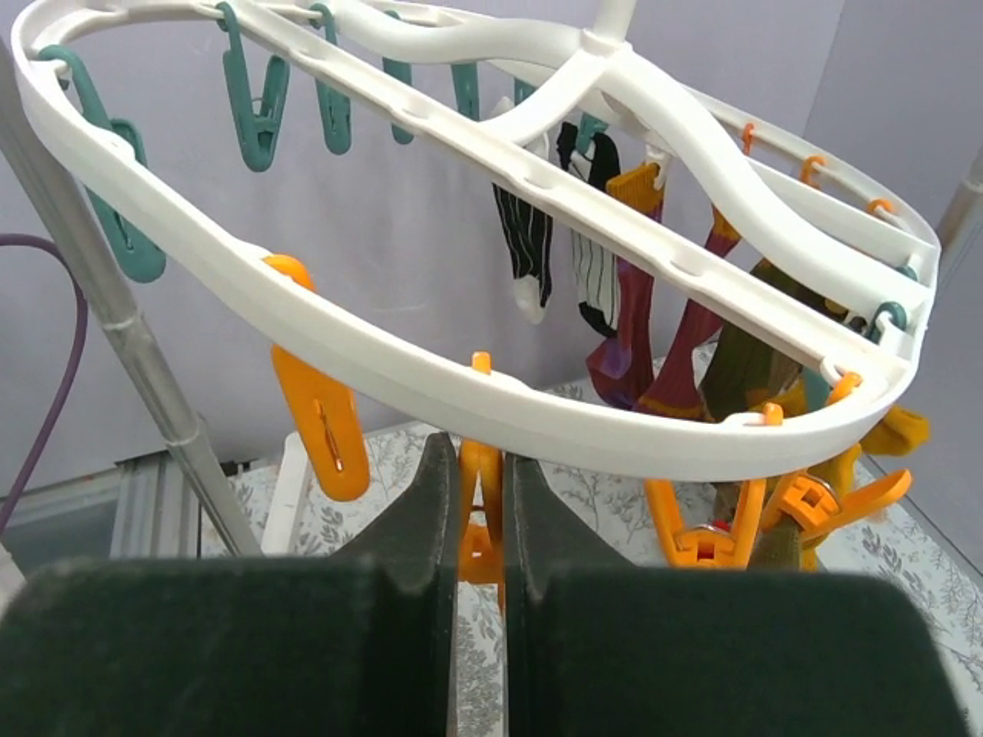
[request] Along the viewing direction, how far away is the orange clip at [318, 399]? (Unit: inches)
[reply] It's roughly 6.5 inches from the lens.
[request] am i left of the orange clip at [318, 399]
True or false?
[reply] false
